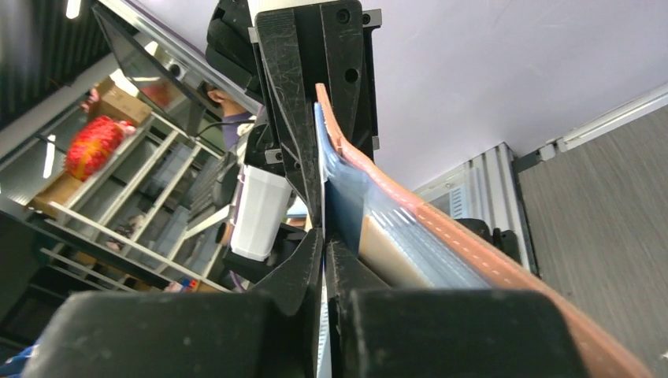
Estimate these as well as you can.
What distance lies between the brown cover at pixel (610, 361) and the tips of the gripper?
approximately 10.7 cm
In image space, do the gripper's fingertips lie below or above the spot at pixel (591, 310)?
above
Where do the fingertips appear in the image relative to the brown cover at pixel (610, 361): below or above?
above
